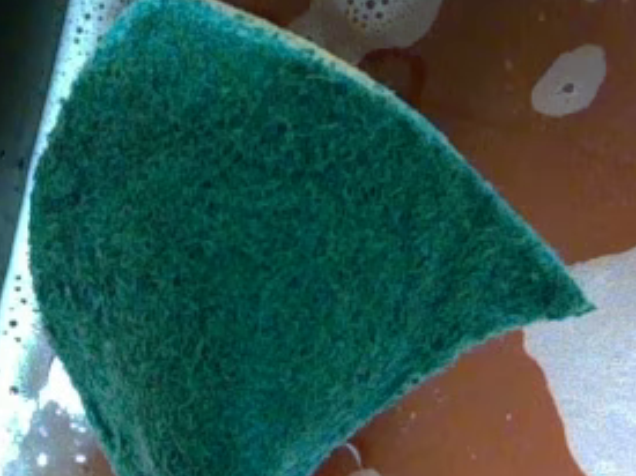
* **the surface at (227, 98) range from camera:** 0.084 m
* **the surface at (264, 465) camera depth:** 0.080 m
* **distance from camera to the surface at (209, 146):** 0.084 m
* **less depth (the surface at (530, 195) vs the surface at (361, 172)):** the surface at (361, 172)
